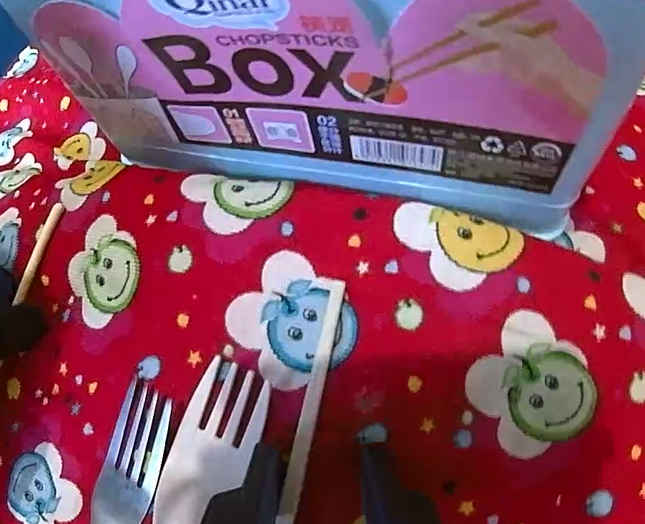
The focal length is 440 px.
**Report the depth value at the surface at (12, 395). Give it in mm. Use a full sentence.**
Relative to the camera, the surface at (12, 395) sits at a depth of 140 mm.

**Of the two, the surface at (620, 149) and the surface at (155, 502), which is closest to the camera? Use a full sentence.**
Of the surface at (155, 502) and the surface at (620, 149), the one nearer the lens is the surface at (155, 502).

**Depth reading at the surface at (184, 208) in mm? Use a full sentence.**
Looking through the camera, the surface at (184, 208) is about 143 mm away.

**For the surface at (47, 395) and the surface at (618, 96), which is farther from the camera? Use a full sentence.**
Measured from the camera, the farther of the surface at (47, 395) and the surface at (618, 96) is the surface at (47, 395).

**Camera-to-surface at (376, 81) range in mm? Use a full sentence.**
From the lens, the surface at (376, 81) is about 98 mm away.

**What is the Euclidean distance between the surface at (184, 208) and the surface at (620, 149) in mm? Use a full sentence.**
The surface at (620, 149) lies at a distance from the surface at (184, 208) of about 177 mm.

